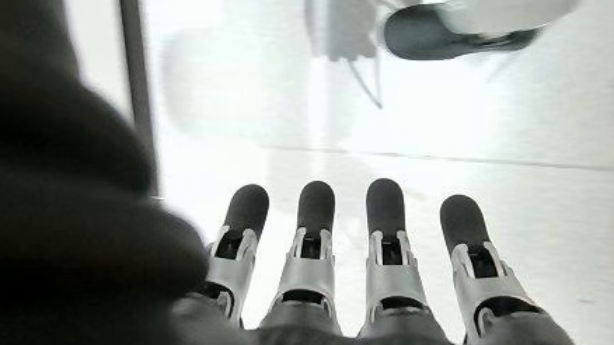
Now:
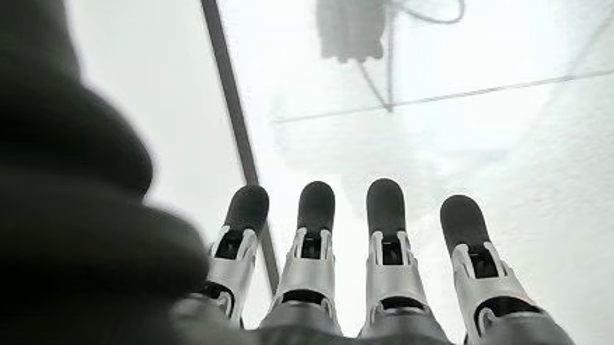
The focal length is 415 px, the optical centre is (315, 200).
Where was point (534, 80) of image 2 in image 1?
[426, 157]
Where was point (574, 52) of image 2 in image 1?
[460, 140]
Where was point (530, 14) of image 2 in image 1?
[429, 100]
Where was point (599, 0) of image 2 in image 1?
[486, 101]
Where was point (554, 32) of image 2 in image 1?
[446, 120]
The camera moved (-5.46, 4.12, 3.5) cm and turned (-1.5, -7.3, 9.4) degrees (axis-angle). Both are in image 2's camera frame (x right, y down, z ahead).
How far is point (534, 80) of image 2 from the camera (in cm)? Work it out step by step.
In image 1: (426, 157)
Lens distortion: small
With the camera's turn undone = (426, 157) rotated by (1.5, 7.3, -9.4) degrees = (475, 121)
Disparity in x = 475 − 534 = -59 px
Pixels from centre = 475 − 315 = 160 px
Depth = (focal length × move right − pixels from centre × move ahead) / disparity = (415 × (-5.46) − 160 × 3.5) / (-59) = (-2265.9 − 560) / (-59) = -2825.9 / (-59) = 47.9 cm
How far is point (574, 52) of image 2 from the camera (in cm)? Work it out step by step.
In image 1: (460, 140)
Lens distortion: small
With the camera's turn undone = (460, 140) rotated by (1.5, 7.3, -9.4) degrees = (509, 97)
Disparity in x = 509 − 574 = -65 px
Pixels from centre = 509 − 315 = 194 px
Depth = (focal length × move right − pixels from centre × move ahead) / disparity = (415 × (-5.46) − 194 × 3.5) / (-65) = (-2265.9 − 679) / (-65) = -2944.9 / (-65) = 45.3 cm
